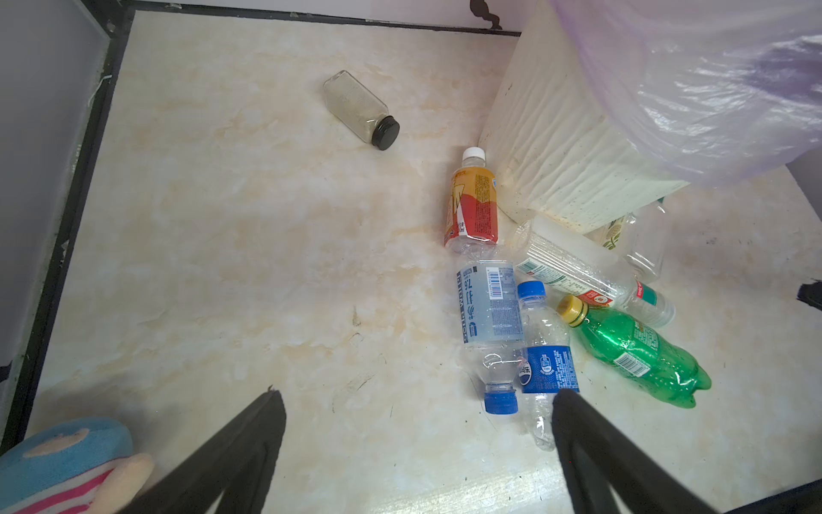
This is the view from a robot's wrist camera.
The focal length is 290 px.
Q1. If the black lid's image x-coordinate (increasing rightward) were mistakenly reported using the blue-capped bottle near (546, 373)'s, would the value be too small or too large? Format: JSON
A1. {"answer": "too large"}

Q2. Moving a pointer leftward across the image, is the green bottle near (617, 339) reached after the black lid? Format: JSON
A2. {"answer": "no"}

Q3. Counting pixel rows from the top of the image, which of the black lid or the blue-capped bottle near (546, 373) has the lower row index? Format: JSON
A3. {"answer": "the black lid"}

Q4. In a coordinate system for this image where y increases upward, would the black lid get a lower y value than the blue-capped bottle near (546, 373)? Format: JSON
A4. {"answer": "no"}

